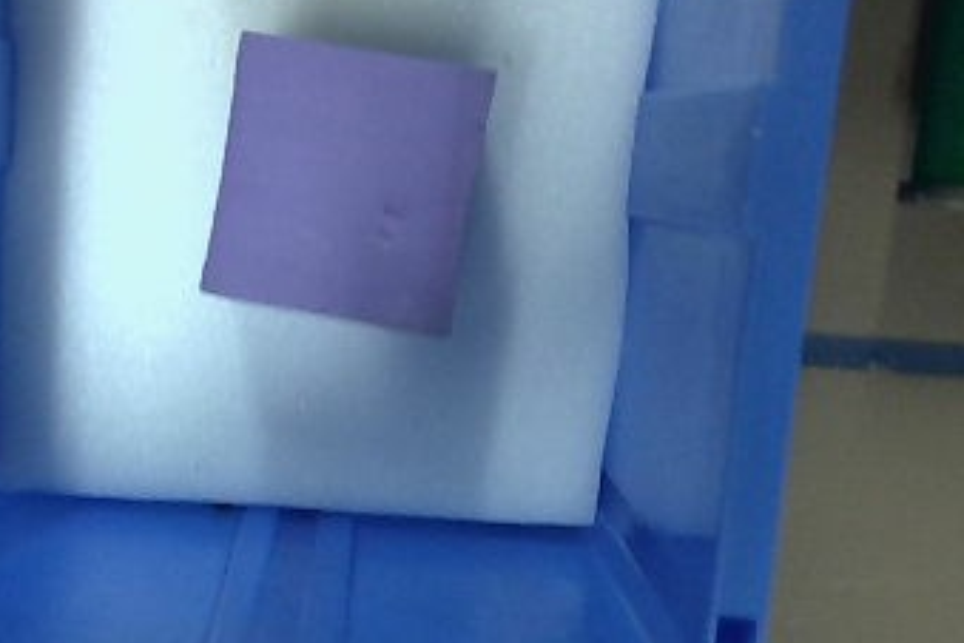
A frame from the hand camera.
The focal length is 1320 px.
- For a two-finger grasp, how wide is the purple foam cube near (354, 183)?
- 6 cm
